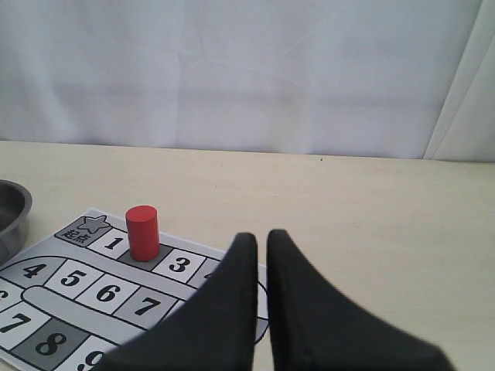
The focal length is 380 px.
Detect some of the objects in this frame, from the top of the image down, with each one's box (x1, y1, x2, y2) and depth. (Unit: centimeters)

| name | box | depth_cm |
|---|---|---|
| red cylinder | [125, 206, 159, 261] | 41.4 |
| white numbered board | [0, 209, 268, 371] | 39.0 |

